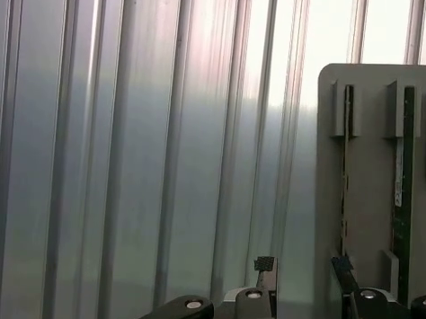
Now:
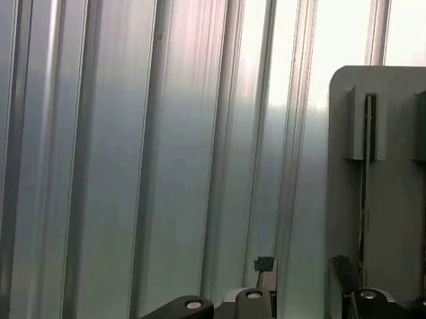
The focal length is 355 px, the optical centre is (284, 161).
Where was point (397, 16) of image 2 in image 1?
[372, 24]
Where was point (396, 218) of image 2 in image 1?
[371, 184]
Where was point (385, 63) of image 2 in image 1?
[362, 61]
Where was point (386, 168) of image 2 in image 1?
[363, 144]
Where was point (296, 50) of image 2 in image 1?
[291, 51]
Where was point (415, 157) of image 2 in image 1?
[385, 136]
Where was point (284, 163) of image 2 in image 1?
[282, 141]
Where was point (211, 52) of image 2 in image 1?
[223, 52]
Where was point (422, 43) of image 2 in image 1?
[391, 45]
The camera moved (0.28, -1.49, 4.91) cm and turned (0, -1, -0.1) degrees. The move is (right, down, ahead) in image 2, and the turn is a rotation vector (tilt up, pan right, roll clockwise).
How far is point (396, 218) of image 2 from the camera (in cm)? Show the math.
Match in image 1: (371, 184)
Lens distortion: small
Corrected for the turn = (371, 184) rotated by (0, 1, 0.1) degrees = (378, 184)
Disparity in y = 184 - 218 = -34 px
Pixels from centre = 184 - 161 = 23 px
Depth = (focal length * move down - pixels from centre * move ahead) / disparity = (355 * (-1.49) - 23 * 4.91) / (-34) = (-528.95 - 112.93) / (-34) = -641.88 / (-34) = 18.9 cm
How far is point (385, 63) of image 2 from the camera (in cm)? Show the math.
Match in image 1: (362, 61)
Lens distortion: small
Corrected for the turn = (362, 61) rotated by (0, 1, 0.1) degrees = (369, 61)
Disparity in x = 369 - 385 = -16 px
Pixels from centre = 369 - 284 = 85 px
Depth = (focal length * move right - pixels from centre * move ahead) / disparity = (355 * 0.28 - 85 * 4.91) / (-16) = (99.4 - 417.35) / (-16) = -317.95 / (-16) = 19.9 cm
